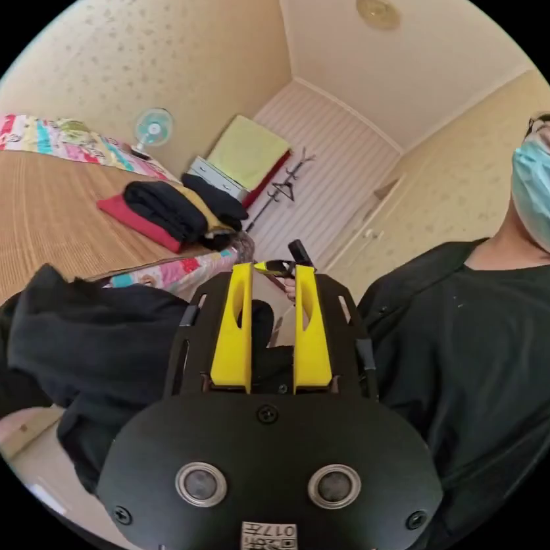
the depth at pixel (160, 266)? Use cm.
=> ~54.2 cm.
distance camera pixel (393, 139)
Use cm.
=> ~218.8 cm.
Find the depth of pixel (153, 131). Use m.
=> ~1.129 m.
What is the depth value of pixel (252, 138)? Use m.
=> ~2.159 m.
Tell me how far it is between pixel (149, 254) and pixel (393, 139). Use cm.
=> ~360.2 cm.
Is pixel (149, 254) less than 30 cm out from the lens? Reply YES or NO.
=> NO.
